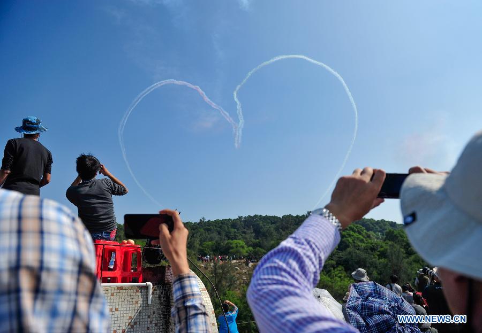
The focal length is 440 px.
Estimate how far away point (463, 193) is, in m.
0.704
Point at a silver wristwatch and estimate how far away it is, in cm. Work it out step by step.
Position in the image: (328, 217)
Edges: (315, 209), (341, 226)
Apparent span = √((341 - 315)² + (226 - 209)²) = 31 px
Physical span ≈ 6.6 cm
Distance = focal length × physical span / apparent span = 440 × 6.6 / 31 = 93.7 cm
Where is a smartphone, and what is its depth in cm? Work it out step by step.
Position in the image: (145, 225)
Edges: (123, 227), (173, 222)
Apparent span = √((173 - 123)² + (227 - 222)²) = 50 px
Physical span ≈ 13.8 cm
Distance = focal length × physical span / apparent span = 440 × 13.8 / 50 = 121.4 cm
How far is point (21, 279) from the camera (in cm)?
64.5
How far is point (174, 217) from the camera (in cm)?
117.4
